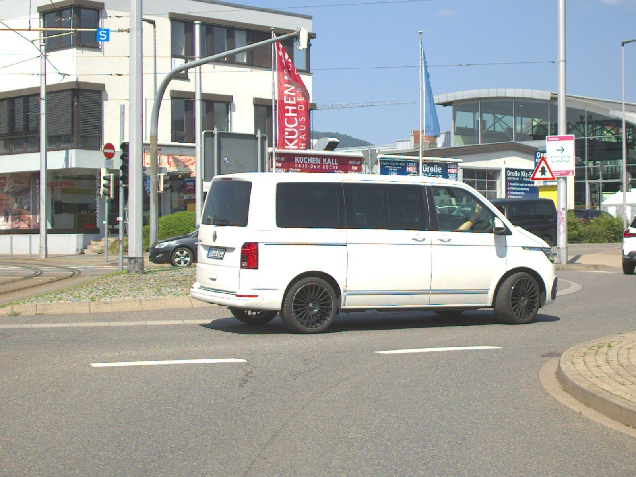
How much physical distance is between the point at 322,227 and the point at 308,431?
280 inches

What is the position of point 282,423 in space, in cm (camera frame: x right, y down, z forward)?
(-26, 134, 991)

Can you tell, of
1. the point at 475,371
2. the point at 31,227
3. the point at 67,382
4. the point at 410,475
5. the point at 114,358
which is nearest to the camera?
the point at 410,475

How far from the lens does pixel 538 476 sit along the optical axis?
7928mm

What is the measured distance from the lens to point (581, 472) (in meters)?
8.00

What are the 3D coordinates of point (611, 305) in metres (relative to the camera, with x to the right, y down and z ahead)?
(4.88, 1.10, 22.61)

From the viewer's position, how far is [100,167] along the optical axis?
55.9 meters

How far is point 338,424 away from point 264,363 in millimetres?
3886

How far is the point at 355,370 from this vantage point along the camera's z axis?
13.0 metres

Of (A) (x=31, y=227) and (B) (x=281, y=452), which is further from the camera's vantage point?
(A) (x=31, y=227)

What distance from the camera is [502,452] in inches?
343

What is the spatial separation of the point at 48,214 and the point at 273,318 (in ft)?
148

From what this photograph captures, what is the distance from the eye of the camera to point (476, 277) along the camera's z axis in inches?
679

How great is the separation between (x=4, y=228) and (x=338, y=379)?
171 feet

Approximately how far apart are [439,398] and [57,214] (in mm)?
44172

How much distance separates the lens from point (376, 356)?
14.4m

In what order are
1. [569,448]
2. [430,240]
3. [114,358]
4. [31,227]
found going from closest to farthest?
[569,448] < [114,358] < [430,240] < [31,227]

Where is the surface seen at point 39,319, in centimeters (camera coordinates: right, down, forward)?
(-406, 117, 1984)

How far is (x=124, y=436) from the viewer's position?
365 inches

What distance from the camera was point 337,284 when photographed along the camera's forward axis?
16.5 meters

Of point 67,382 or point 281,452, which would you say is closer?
point 281,452

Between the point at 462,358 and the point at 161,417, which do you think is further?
the point at 462,358

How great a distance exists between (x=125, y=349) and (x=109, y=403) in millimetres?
4343
